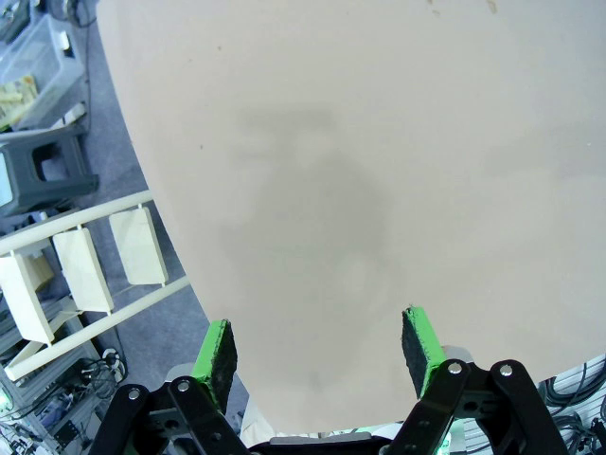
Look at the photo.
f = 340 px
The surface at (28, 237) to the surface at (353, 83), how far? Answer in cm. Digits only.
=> 98.6
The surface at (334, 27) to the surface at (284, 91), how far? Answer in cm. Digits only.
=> 7.1
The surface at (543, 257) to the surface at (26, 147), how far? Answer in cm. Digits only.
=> 158.5
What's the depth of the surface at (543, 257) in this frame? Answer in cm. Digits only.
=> 27.3
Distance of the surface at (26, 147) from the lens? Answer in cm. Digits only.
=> 103.3
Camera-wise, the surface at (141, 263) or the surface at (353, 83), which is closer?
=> surface at (353, 83)
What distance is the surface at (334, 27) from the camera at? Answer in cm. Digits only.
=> 25.2
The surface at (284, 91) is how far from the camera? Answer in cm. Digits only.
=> 27.8
